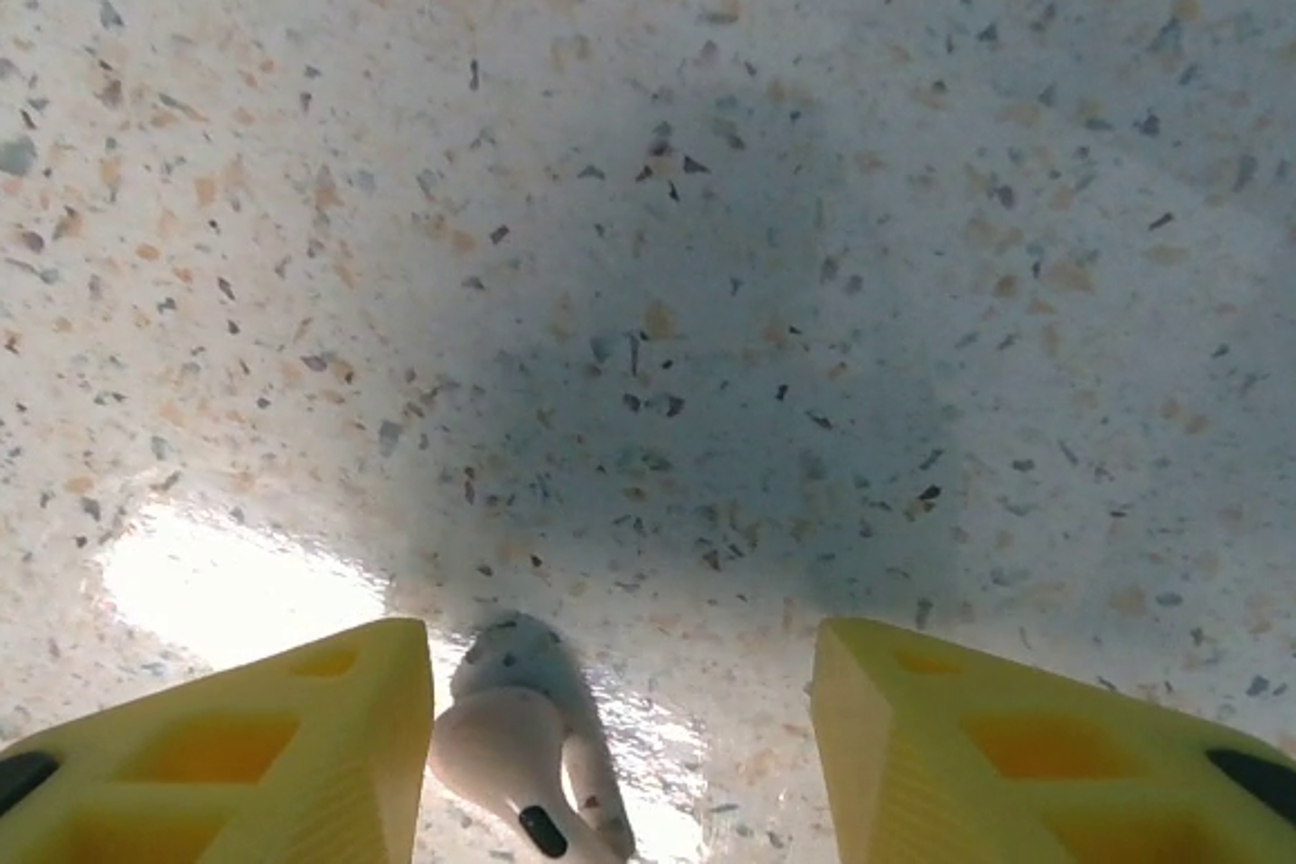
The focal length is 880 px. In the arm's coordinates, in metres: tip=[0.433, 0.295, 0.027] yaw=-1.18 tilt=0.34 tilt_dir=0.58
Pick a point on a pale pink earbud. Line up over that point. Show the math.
Pale pink earbud: at (522, 753)
Going straight down, the gripper lands at: (626, 613)
Gap right in the picture ≈ -0.011 m
Gap up in the picture ≈ -0.013 m
Picture right, in the arm's axes = (cos(yaw), sin(yaw)) = (cos(-1.18), sin(-1.18)) = (0.381, -0.925)
Picture up, in the arm's axes = (-sin(yaw), cos(yaw)) = (0.925, 0.381)
Move = gap right × picture right + gap up × picture up = -0.011 × (0.381, -0.925) + (-0.013) × (0.925, 0.381) = (-0.016, 0.005) m
Target = tip + move = (0.433, 0.295) + (-0.016, 0.005) = (0.417, 0.300) m
Distance to move = √((-0.016)² + 0.005²) = 0.017 m
Lined up already (within 0.02 m)? 0.017 < 0.02, so yes
